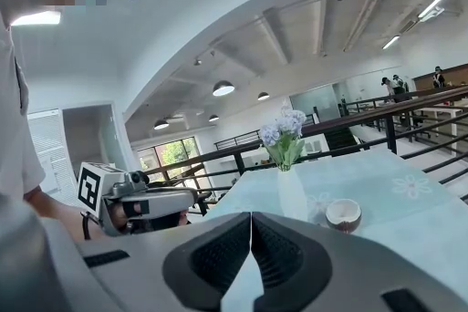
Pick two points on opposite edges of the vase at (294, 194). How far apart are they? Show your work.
Actual size ≈ 6.7 cm
Endpoints: (279, 197), (304, 193)
Size in the image = √((304 - 279)² + (197 - 193)²) = 25 px
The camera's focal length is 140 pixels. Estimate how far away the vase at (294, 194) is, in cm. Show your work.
Depth = focal length × actual size / size in the image = 140 × 6.7 / 25 = 37.5 cm
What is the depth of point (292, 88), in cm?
573.6
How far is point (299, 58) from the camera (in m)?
5.319
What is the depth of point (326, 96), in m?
5.527
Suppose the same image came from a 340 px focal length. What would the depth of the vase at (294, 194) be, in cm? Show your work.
Depth = focal length × actual size / size in the image = 340 × 6.7 / 25 = 91.1 cm
